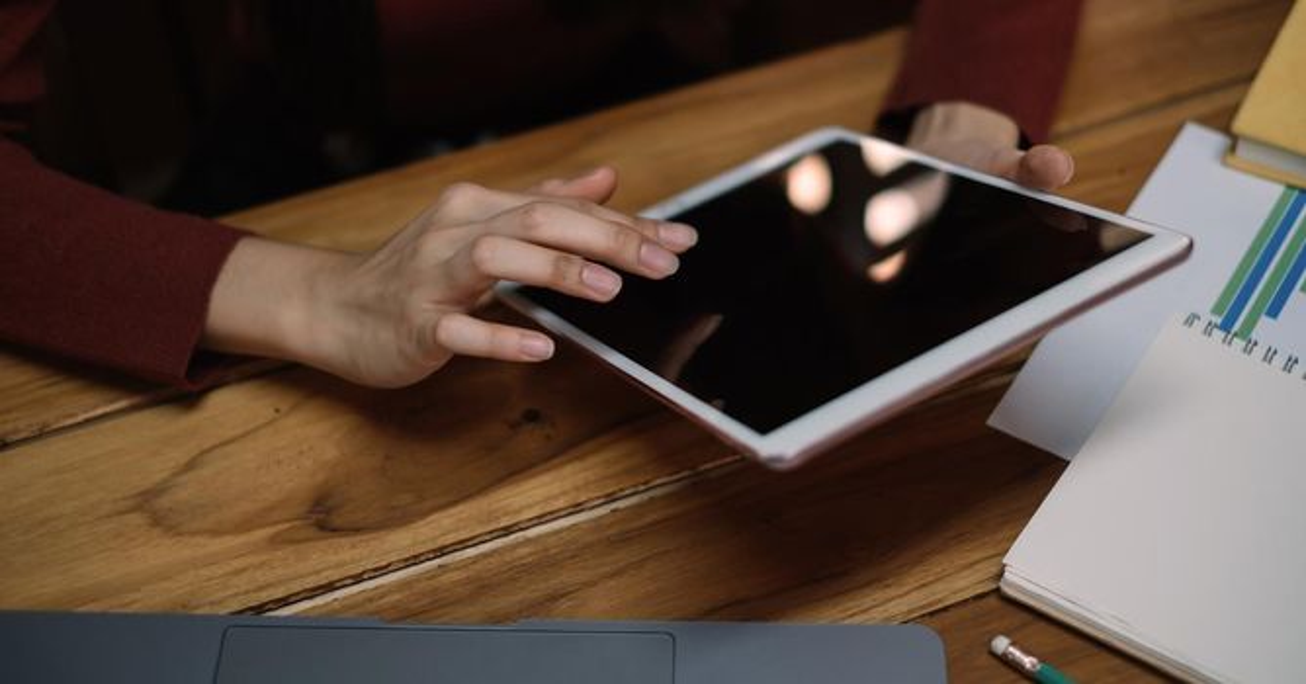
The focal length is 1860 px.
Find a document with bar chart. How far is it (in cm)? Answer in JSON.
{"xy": [1209, 288], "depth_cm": 74.4}
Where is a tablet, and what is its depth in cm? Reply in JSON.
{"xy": [845, 288], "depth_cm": 67.4}
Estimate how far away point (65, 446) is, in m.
0.729
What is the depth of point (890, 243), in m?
0.691
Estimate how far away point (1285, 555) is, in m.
0.645
